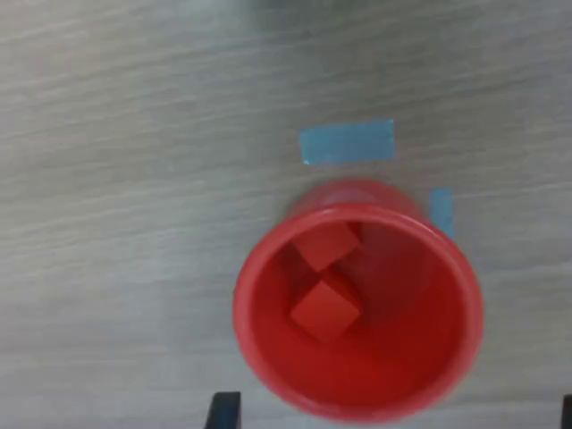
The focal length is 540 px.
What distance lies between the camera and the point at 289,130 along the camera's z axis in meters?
0.26

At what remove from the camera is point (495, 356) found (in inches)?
11.46

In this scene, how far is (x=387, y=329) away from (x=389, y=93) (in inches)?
4.50

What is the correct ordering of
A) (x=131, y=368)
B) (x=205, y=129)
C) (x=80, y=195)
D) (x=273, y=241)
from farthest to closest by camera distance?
(x=131, y=368) > (x=80, y=195) > (x=205, y=129) > (x=273, y=241)

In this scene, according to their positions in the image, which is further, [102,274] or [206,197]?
[102,274]

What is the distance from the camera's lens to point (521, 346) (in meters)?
0.29

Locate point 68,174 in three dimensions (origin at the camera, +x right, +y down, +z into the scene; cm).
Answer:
(-11.1, -2.1, 28.2)

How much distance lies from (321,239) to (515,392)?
0.454ft

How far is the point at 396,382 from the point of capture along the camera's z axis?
0.23m

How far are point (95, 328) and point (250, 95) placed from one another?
0.16 metres

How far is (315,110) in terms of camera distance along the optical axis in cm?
25.6

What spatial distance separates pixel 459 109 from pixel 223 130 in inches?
4.33

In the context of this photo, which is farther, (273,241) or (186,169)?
(186,169)

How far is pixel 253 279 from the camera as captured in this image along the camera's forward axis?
0.695ft

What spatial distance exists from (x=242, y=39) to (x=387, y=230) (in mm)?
112

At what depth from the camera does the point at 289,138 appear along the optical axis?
0.26 meters

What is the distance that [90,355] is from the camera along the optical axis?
320 mm

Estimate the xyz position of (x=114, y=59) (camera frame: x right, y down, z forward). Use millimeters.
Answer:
(-80, -73, 258)

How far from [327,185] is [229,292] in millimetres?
83

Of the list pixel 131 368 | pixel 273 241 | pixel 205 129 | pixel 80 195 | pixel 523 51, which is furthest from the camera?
pixel 131 368

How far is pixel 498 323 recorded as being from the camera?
0.933 feet

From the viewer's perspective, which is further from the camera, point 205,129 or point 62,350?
point 62,350

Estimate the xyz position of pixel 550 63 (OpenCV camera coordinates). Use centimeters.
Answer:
(11.4, -6.6, 23.8)
